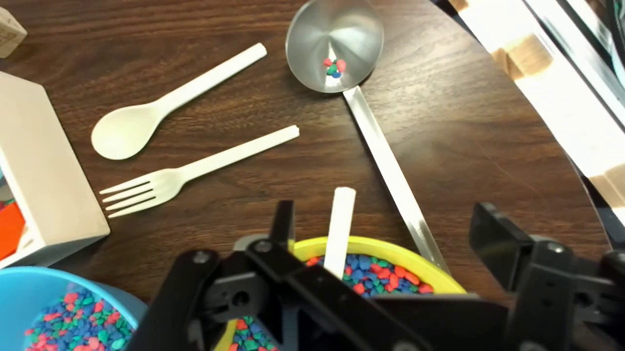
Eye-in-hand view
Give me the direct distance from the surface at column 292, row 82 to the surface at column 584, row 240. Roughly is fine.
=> 23 cm.
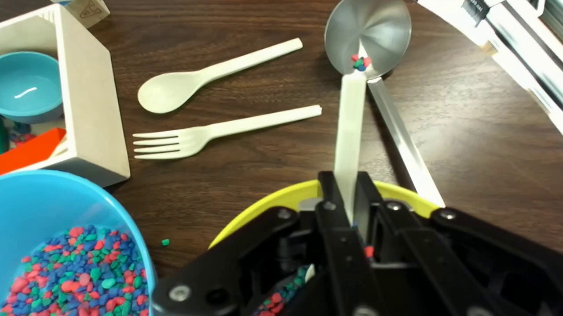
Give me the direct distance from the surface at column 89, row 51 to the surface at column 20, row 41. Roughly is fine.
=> 5 cm.
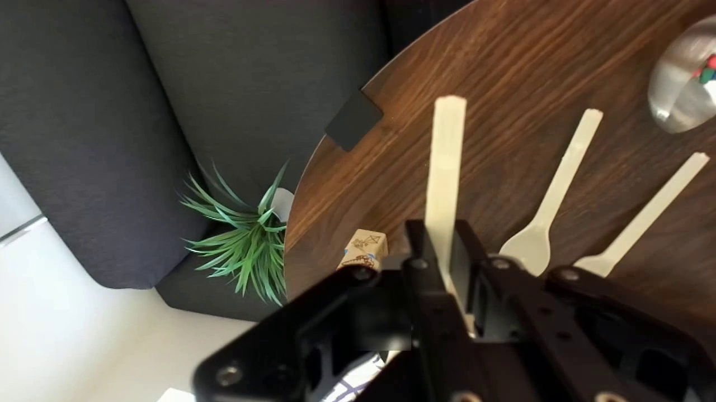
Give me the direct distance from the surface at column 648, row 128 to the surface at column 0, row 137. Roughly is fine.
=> 131 cm.
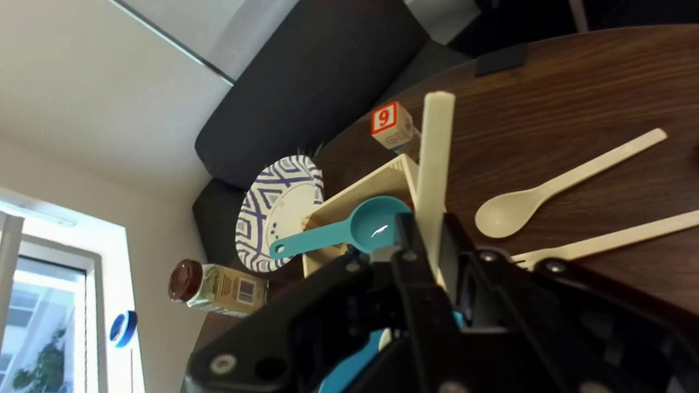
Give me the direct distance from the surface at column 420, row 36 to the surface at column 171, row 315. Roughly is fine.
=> 126 cm.
